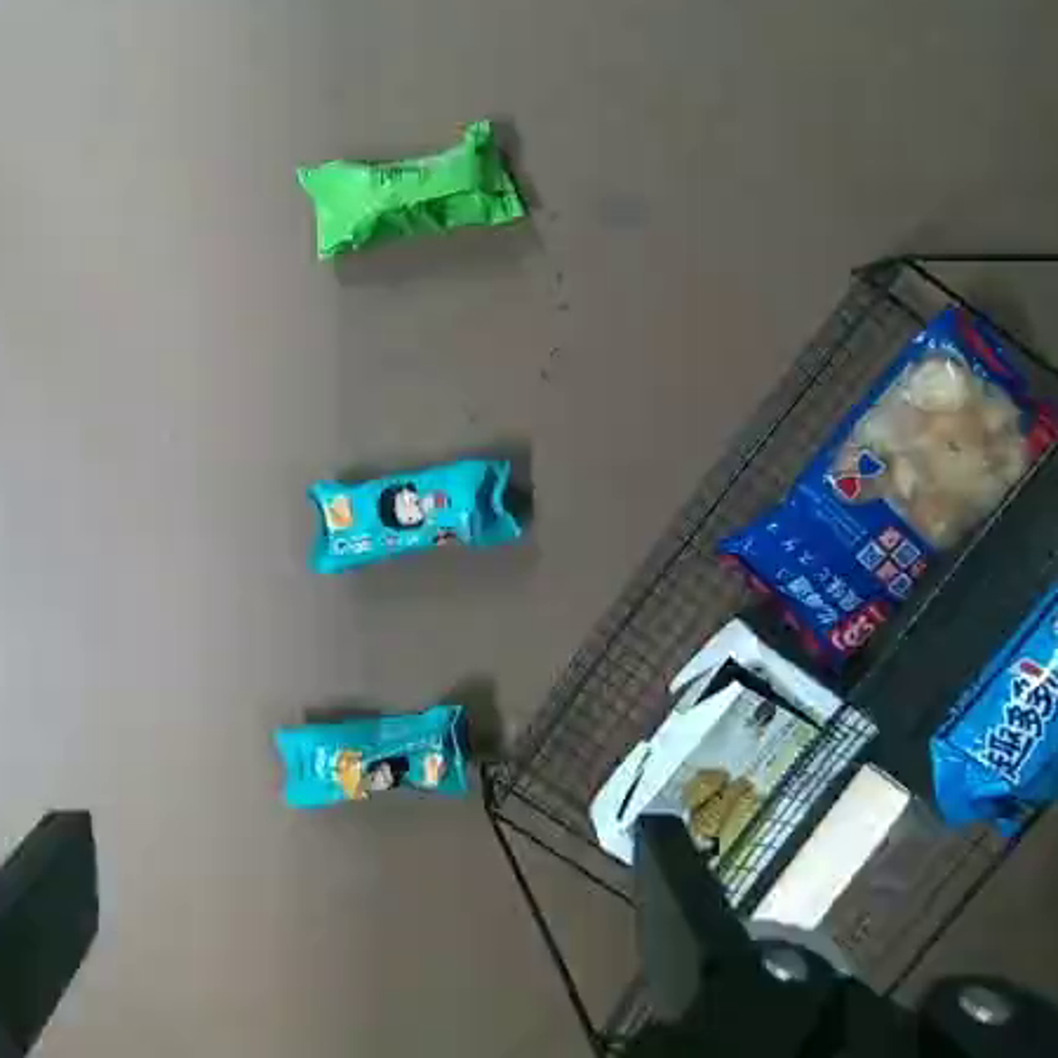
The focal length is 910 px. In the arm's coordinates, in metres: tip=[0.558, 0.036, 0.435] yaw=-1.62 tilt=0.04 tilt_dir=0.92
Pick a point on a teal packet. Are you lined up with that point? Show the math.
Teal packet: at (337, 762)
Going straight down, the gripper lands at: (429, 531)
Gap right in the picture ≈ -0.058 m
Gap up in the picture ≈ -0.144 m
Picture right, in the arm's axes = (cos(yaw), sin(yaw)) = (cos(-1.62), sin(-1.62)) = (-0.049, -0.999)
Picture up, in the arm's axes = (-sin(yaw), cos(yaw)) = (0.999, -0.049)
Move = gap right · picture right + gap up · picture up = -0.058 · (-0.049, -0.999) + (-0.144) · (0.999, -0.049) = (-0.141, 0.065) m
Target = tip + move = (0.558, 0.036) + (-0.141, 0.065) = (0.417, 0.101) m
Distance to move = √((-0.141)² + 0.065²) = 0.155 m
Lined up (within 0.02 m)? 0.155 ≥ 0.02, so no
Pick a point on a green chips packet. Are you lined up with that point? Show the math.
Green chips packet: at (367, 203)
Going straight down, the gripper lands at: (429, 531)
Gap right in the picture ≈ -0.033 m
Gap up in the picture ≈ 0.191 m
Picture right, in the arm's axes = (cos(yaw), sin(yaw)) = (cos(-1.62), sin(-1.62)) = (-0.049, -0.999)
Picture up, in the arm's axes = (-sin(yaw), cos(yaw)) = (0.999, -0.049)
Move = gap right · picture right + gap up · picture up = -0.033 · (-0.049, -0.999) + 0.191 · (0.999, -0.049) = (0.192, 0.024) m
Target = tip + move = (0.558, 0.036) + (0.192, 0.024) = (0.750, 0.060) m
Distance to move = √(0.192² + 0.024²) = 0.193 m
Lined up (within 0.02 m)? 0.193 ≥ 0.02, so no
